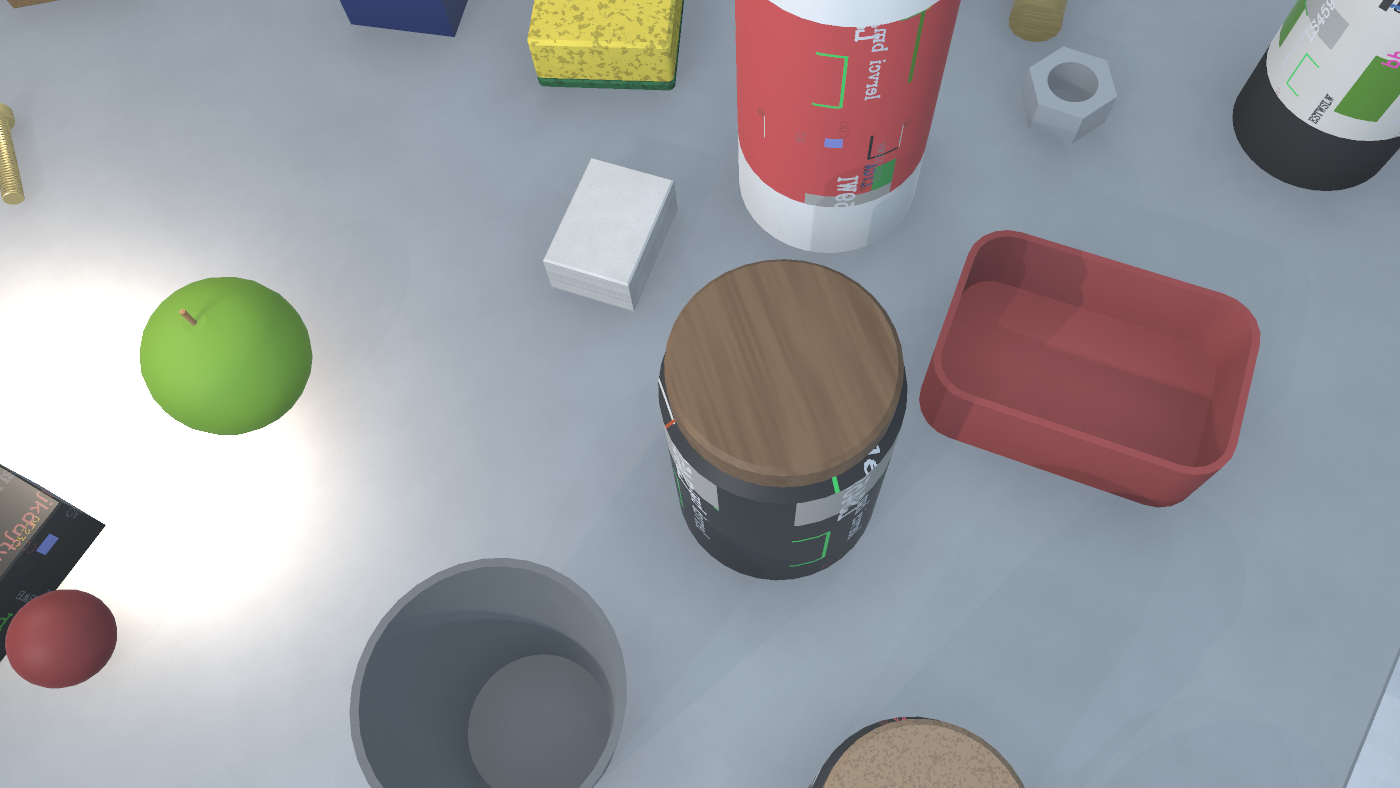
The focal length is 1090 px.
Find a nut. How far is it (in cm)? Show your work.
Location: (1072, 78)
Opposite edges: (1025, 80), (1110, 109)
Size in the image = √((1110 - 1025)² + (109 - 80)²) = 90 px
Actual size ≈ 4.3 cm
Depth = focal length · actual size / size in the image = 1090 · 4.3 / 90 = 52.1 cm
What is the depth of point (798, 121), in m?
0.441
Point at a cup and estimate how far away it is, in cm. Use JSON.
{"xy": [489, 683], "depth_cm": 45.0}
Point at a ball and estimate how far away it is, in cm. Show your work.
Location: (61, 638)
Opposite edges: (61, 590), (61, 687)
Size in the image = 687 - 590 = 97 px
Actual size ≈ 3.8 cm
Depth = focal length · actual size / size in the image = 1090 · 3.8 / 97 = 42.7 cm
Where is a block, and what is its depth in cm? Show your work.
Location: (611, 234)
Opposite edges: (584, 296), (637, 170)
Size in the image = √((637 - 584)² + (296 - 170)²) = 137 px
Actual size ≈ 6.5 cm
Depth = focal length · actual size / size in the image = 1090 · 6.5 / 137 = 51.7 cm
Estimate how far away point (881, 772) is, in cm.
32.5
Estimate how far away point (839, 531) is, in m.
0.414
